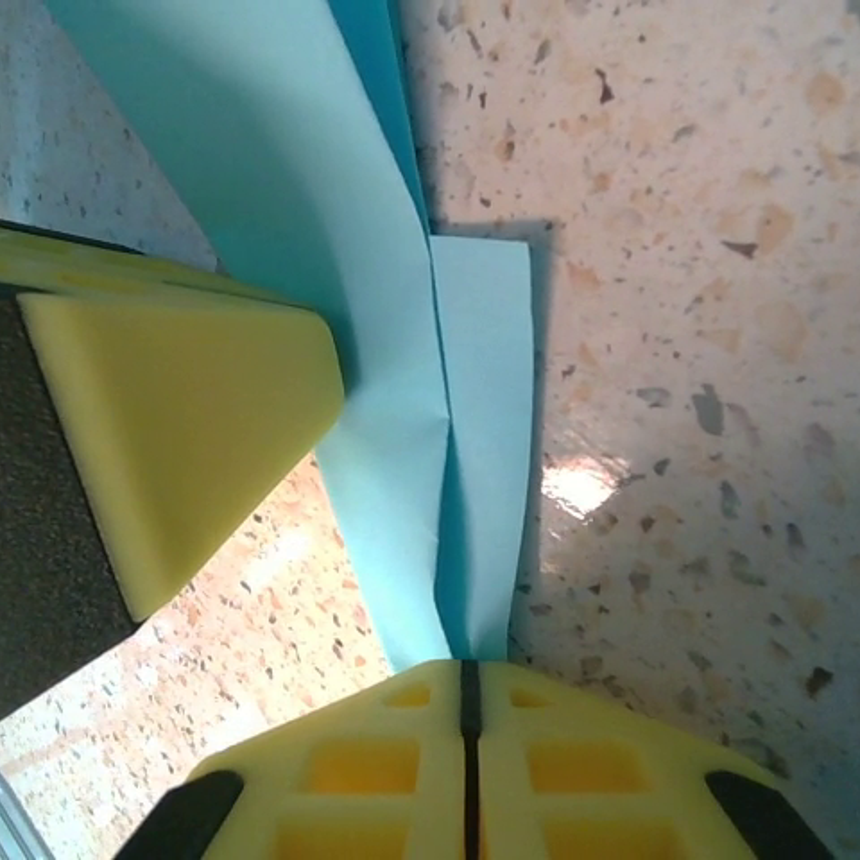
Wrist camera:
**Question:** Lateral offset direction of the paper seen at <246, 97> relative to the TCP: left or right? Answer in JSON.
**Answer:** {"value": "left"}

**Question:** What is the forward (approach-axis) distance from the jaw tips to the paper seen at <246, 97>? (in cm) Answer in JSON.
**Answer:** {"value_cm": 4.1}

